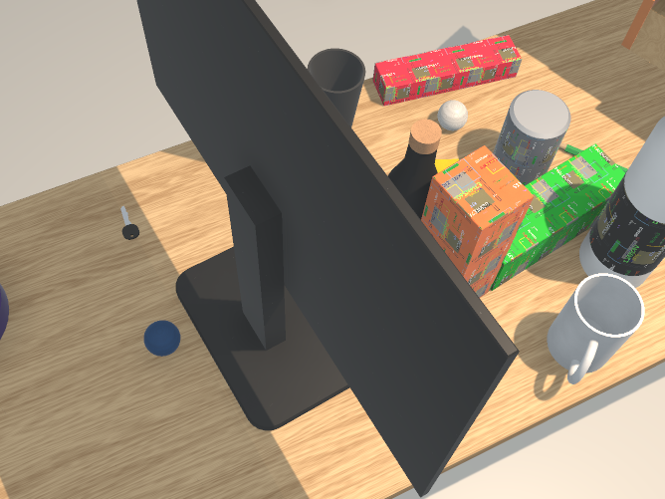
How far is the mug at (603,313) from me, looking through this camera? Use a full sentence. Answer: The z-distance from the camera to the mug at (603,313) is 910 millimeters.
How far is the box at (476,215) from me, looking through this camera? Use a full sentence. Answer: From the look of it, the box at (476,215) is 756 millimeters from the camera.
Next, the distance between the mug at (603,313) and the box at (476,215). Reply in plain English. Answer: Straight-line distance, the mug at (603,313) to the box at (476,215): 256 millimeters.
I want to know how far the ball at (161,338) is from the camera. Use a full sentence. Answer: The distance from the camera to the ball at (161,338) comes out to 866 millimeters.
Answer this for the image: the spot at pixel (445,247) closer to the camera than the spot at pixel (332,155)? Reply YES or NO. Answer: NO
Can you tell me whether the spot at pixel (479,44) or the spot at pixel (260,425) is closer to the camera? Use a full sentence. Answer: Measured from the camera, the closer of the spot at pixel (479,44) and the spot at pixel (260,425) is the spot at pixel (260,425).
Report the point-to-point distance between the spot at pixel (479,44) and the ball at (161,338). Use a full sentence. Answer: Taking depth into account, the spot at pixel (479,44) and the ball at (161,338) are 586 millimeters apart.
